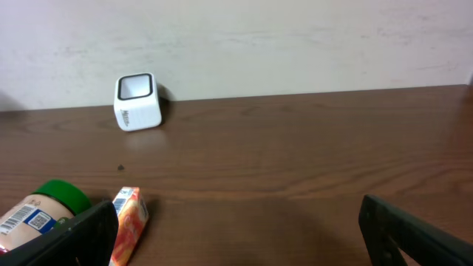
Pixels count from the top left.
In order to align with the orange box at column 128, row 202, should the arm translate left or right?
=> left
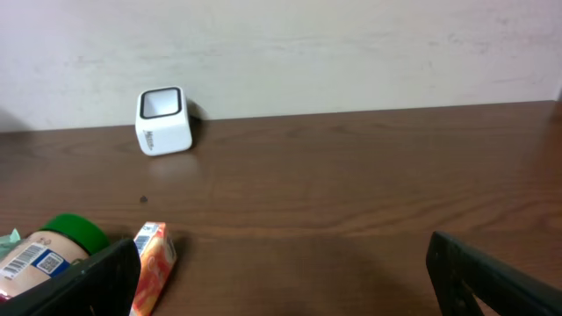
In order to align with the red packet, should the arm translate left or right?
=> left
